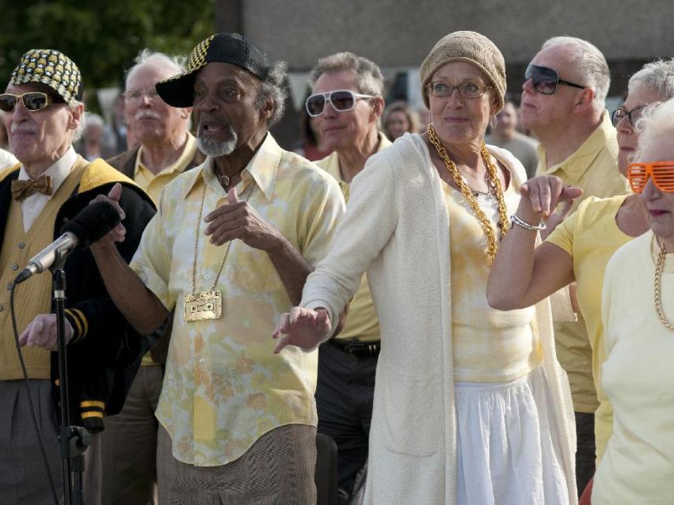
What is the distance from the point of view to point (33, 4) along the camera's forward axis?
43.8m

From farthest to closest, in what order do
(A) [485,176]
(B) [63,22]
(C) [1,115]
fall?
(B) [63,22], (C) [1,115], (A) [485,176]

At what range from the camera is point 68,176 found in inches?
394

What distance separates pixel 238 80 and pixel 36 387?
4.78 ft

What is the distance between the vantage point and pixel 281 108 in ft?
32.0

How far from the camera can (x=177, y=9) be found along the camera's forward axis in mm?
47341

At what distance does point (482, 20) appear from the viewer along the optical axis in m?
24.9

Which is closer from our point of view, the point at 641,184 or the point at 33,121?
the point at 641,184

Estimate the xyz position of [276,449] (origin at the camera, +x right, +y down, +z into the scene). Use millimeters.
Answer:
(-223, 722, 8856)

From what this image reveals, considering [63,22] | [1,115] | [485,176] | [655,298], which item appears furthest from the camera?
[63,22]

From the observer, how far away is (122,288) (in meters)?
9.13

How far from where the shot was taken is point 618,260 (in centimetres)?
716

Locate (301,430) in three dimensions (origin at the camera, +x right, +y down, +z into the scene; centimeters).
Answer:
(-13, 66, 900)

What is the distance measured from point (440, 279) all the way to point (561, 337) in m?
2.58

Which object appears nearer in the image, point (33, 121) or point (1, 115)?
point (33, 121)

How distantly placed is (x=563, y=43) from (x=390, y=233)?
13.3ft

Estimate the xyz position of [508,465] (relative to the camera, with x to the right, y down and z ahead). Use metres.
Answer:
(0.59, 0.73, 8.35)

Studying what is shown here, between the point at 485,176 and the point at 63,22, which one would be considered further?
the point at 63,22

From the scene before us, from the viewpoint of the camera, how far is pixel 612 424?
24.9 ft

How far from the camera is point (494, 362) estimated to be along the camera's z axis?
27.2 ft

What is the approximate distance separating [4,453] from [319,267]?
183cm

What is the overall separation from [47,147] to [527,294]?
2838mm

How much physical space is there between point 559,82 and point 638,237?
4.50m
